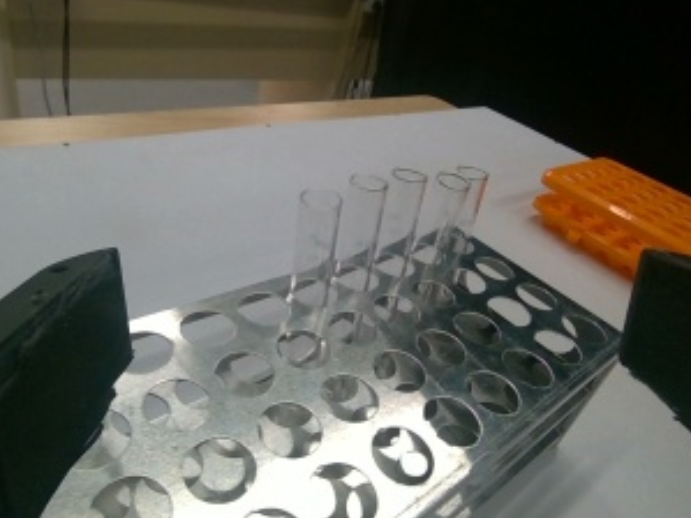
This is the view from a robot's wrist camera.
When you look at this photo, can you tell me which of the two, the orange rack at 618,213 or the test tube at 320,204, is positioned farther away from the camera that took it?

The orange rack.

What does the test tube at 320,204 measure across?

1.4 cm.

